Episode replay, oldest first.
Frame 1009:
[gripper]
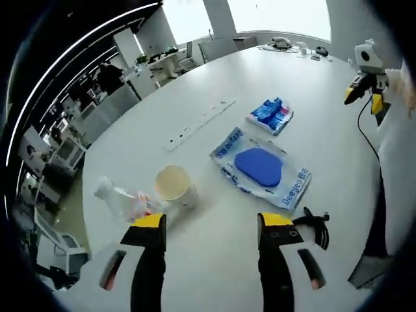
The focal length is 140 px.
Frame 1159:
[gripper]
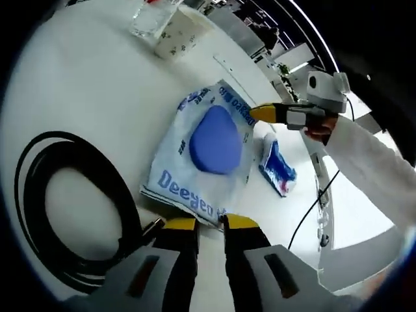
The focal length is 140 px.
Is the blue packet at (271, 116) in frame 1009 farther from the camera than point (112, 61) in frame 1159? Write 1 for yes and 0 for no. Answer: 1
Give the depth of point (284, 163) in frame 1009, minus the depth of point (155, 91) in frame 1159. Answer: 12.3 cm
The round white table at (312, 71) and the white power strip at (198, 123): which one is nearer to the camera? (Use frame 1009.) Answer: the white power strip
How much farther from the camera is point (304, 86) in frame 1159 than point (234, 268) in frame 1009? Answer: 355.7 cm
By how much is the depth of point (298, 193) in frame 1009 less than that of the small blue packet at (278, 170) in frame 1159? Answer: 7.0 cm
